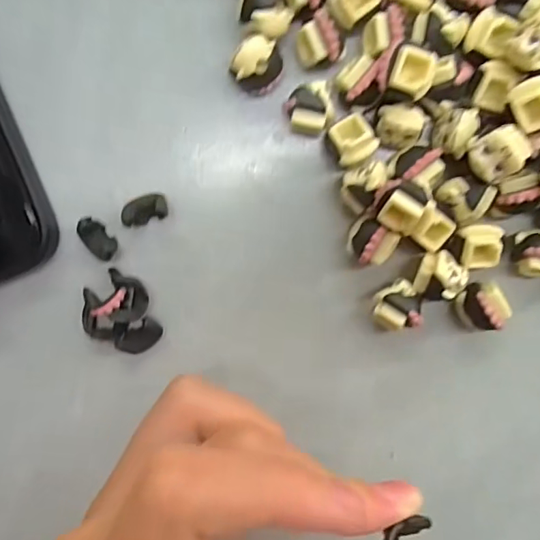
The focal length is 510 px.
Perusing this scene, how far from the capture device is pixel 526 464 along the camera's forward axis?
0.184m

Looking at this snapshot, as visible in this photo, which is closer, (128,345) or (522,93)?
(522,93)

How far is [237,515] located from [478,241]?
113 mm

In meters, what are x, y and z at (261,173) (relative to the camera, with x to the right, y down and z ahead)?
(-0.003, -0.033, 0.174)

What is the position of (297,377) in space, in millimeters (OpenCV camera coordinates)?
(10, 38, 180)

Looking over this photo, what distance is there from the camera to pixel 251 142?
0.172 metres

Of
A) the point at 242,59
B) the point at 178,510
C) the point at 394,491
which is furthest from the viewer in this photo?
the point at 242,59

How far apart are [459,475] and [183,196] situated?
13.8cm

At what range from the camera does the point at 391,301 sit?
0.164 meters

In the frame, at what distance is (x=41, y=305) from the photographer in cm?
17.9

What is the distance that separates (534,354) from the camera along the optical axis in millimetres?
179

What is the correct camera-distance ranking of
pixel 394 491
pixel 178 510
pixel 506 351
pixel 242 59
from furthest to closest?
pixel 506 351 > pixel 242 59 > pixel 394 491 > pixel 178 510

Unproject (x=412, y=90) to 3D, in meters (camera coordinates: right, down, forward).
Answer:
(0.042, -0.053, 0.150)

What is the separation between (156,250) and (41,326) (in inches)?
1.97

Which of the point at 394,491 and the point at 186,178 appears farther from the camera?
the point at 186,178

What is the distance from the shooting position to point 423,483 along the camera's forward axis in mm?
182

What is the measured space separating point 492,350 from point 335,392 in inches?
2.24

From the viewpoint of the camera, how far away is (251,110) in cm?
17.0

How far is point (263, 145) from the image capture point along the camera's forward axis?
0.566 feet

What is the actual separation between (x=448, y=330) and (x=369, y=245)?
0.046m

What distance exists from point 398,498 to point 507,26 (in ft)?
0.455

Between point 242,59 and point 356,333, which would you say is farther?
point 356,333

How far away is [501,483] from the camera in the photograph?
0.598 ft
